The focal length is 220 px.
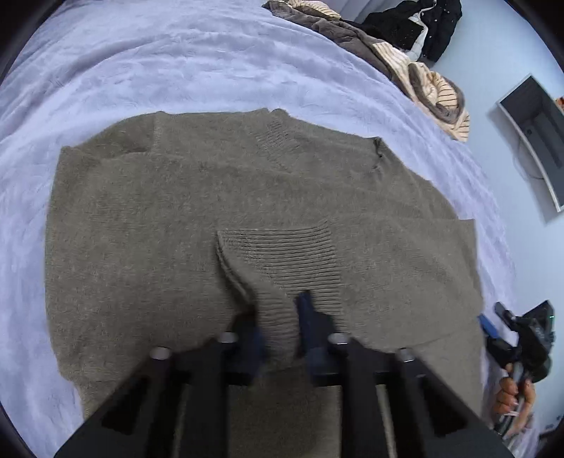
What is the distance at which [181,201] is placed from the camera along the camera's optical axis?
0.121 m

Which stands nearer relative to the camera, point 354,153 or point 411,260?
point 411,260

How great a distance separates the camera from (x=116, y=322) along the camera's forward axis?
8.2cm

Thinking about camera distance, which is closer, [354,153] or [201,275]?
[201,275]

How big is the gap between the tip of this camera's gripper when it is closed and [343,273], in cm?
4.1

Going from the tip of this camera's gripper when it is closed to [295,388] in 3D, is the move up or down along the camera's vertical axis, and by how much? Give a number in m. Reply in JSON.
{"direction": "down", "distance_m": 0.052}

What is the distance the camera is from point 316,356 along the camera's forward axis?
72 millimetres

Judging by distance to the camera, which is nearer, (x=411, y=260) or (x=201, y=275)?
(x=201, y=275)

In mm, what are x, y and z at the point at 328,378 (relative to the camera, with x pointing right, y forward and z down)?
(16, 64, 48)

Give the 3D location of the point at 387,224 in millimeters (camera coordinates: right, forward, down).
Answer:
(87, 167, -13)

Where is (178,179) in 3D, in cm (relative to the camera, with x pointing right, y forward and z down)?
(-6.7, 12.4, -3.9)

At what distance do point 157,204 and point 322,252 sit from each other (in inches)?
4.22

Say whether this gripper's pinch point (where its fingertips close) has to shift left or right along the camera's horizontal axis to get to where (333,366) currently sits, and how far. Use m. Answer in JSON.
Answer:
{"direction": "right", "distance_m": 0.018}

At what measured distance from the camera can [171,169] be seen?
12.3cm

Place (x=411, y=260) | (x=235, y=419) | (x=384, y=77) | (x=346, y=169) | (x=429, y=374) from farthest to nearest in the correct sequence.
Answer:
(x=384, y=77) > (x=346, y=169) > (x=411, y=260) > (x=235, y=419) > (x=429, y=374)

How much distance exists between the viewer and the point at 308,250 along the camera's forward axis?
135 millimetres

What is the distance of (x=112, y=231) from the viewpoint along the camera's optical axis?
98 mm

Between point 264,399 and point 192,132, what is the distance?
0.185 metres

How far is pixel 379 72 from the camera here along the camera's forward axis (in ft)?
1.179

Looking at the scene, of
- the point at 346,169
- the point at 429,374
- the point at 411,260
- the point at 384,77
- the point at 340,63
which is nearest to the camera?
the point at 429,374

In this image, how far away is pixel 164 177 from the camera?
0.121 m

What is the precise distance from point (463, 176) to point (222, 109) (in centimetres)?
47.2

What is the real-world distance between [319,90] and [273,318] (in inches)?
10.15

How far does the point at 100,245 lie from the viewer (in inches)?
3.64

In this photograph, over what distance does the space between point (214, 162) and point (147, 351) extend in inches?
4.91

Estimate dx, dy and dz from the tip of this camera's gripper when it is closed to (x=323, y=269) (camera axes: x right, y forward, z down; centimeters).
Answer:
(2.4, 0.2, -1.7)

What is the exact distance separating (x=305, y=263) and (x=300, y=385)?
75 mm
